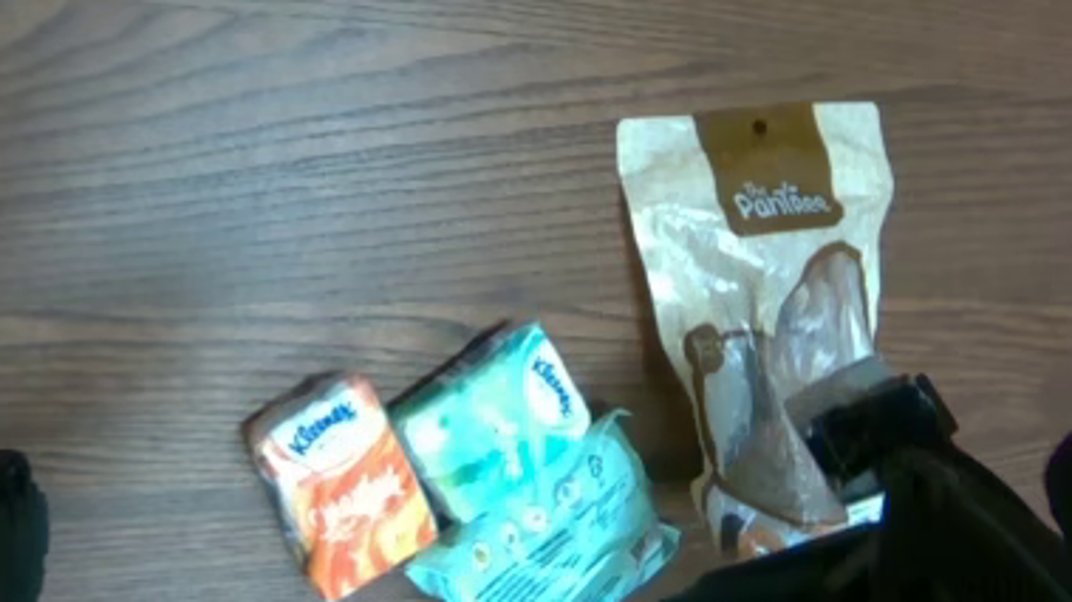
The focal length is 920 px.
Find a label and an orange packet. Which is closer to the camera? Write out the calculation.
Label: at (765, 142), depth: about 45.9 cm
Orange packet: at (338, 473), depth: about 35.3 cm
Compare the depths: 35.3 < 45.9
Closer: orange packet
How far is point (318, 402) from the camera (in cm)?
35.8
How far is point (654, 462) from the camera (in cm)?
43.8
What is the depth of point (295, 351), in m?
0.38
